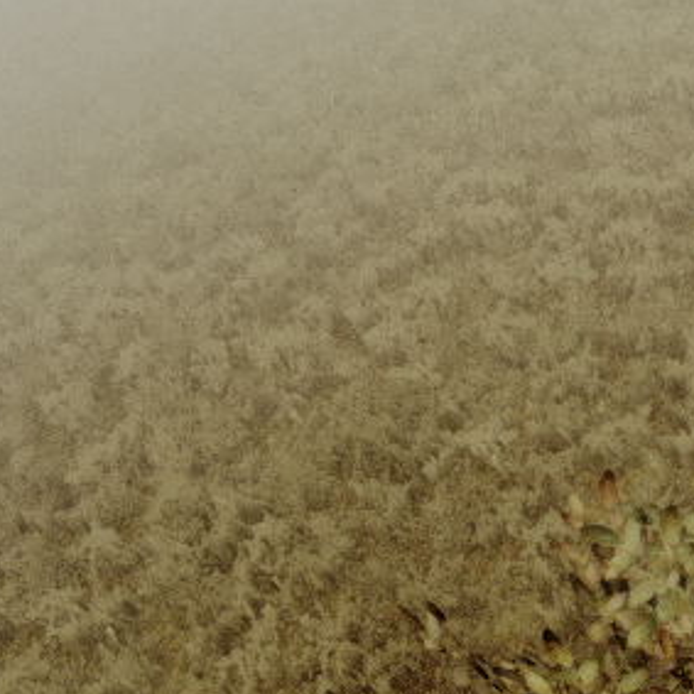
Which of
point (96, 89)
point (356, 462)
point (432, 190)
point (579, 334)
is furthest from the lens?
point (96, 89)

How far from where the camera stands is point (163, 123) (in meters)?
14.6

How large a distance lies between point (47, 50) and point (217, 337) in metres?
17.6

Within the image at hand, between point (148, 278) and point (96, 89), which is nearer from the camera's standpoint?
point (148, 278)

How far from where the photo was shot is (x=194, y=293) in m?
9.42

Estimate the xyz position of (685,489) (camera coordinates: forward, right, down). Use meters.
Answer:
(5.13, 2.22, 0.91)

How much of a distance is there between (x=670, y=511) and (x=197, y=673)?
4.51 meters

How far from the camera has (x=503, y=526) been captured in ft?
18.4

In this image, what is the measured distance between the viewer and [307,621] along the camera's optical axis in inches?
213

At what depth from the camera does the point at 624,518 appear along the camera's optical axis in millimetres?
2555

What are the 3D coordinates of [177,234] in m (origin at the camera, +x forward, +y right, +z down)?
(11.41, -2.44, -1.69)

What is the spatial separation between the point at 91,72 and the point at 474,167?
13807 millimetres

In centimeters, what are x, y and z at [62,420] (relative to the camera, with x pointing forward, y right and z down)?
(815, -286, 70)

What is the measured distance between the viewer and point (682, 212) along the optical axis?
7287mm

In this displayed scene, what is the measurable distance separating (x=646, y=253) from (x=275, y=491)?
3.83m

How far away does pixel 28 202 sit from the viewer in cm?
1305

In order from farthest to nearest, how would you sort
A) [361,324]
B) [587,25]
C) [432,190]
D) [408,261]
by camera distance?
[587,25] > [432,190] > [408,261] > [361,324]

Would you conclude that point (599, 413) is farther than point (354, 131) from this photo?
No

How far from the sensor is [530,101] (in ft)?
32.9

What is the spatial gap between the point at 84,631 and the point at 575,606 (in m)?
3.82

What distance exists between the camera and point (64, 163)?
584 inches

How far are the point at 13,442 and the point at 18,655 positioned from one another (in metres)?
2.56
